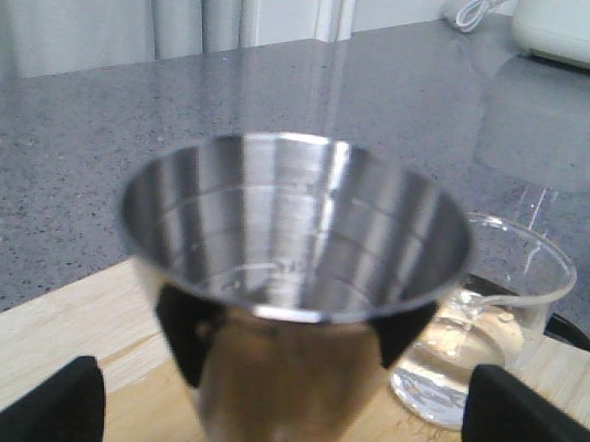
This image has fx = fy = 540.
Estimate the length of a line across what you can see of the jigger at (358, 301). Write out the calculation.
Real size: about 3.9 cm
Edge pixels: (173, 357), (464, 270)
Apparent size = sqrt((464 - 173)^2 + (357 - 270)^2) = 304 px
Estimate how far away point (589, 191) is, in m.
0.424
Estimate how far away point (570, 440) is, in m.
0.084
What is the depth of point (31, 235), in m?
0.293
